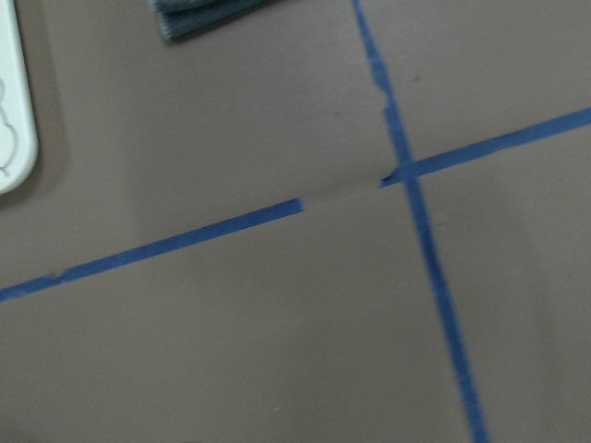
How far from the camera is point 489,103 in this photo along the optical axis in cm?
27.2

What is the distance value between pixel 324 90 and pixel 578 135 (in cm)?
16.1

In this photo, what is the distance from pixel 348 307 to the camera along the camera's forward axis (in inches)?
11.00

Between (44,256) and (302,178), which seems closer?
(302,178)

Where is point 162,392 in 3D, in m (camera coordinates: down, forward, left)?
(0.122, 0.300, 0.094)

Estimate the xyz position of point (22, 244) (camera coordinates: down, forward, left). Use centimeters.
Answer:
(1.9, 33.0, 21.2)

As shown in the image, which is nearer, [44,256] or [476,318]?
[476,318]

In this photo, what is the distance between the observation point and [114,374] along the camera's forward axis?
1.011ft

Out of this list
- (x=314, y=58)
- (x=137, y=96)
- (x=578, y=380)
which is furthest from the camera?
(x=137, y=96)

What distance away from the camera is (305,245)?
0.945 feet

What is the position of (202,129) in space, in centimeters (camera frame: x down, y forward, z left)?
(-6.5, 30.8, 6.8)

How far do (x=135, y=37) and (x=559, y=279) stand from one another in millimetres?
338

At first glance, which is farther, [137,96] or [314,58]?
[137,96]

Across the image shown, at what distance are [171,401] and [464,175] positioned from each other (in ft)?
0.821

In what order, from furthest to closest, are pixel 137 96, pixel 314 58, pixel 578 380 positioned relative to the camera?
pixel 137 96 → pixel 314 58 → pixel 578 380

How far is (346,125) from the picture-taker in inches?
11.35

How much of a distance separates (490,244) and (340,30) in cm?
17.4

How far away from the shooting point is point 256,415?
0.941 feet

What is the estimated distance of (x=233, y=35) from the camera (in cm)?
30.9

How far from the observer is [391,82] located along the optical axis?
285 millimetres

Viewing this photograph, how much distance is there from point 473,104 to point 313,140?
10.5cm

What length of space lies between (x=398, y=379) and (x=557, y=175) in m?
0.160

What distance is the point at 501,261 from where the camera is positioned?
26.3cm
